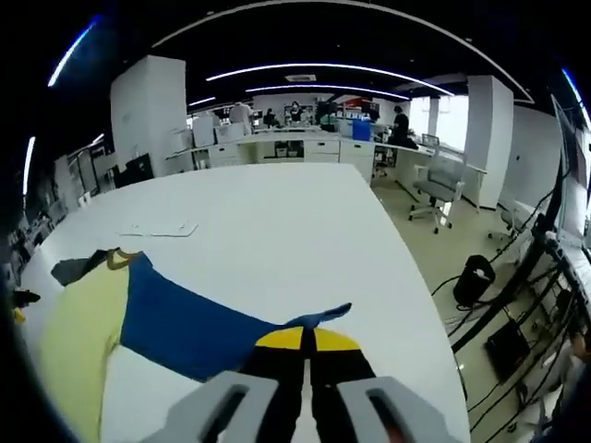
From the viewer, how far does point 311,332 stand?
0.105 metres

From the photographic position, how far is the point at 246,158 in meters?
2.328

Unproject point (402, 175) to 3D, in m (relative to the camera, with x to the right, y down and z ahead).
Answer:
(1.627, -1.038, 2.900)

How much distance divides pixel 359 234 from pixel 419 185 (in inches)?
78.96

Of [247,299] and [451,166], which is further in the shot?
[451,166]

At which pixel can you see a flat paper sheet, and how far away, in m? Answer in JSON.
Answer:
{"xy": [158, 230], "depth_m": 0.393}

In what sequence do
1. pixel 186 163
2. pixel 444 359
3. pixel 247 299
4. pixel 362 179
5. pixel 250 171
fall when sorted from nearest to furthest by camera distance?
pixel 444 359
pixel 247 299
pixel 362 179
pixel 250 171
pixel 186 163

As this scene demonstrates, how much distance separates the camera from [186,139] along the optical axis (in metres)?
2.013

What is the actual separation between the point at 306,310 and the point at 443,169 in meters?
2.766

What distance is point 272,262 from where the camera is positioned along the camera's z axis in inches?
12.06

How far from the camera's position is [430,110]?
3377mm

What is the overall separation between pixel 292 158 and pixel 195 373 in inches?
184.62

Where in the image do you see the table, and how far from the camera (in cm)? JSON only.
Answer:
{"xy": [277, 221], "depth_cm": 41.4}

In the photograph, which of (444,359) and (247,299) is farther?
(247,299)

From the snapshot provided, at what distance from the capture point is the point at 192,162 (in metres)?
2.682

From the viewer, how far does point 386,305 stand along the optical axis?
231 millimetres

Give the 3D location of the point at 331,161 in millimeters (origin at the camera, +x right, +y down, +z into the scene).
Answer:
(291, -856, 2062)

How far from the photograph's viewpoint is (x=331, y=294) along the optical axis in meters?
0.252

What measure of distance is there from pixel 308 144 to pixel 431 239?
1.664 meters

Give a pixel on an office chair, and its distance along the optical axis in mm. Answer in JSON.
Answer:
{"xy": [433, 189], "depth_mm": 1809}
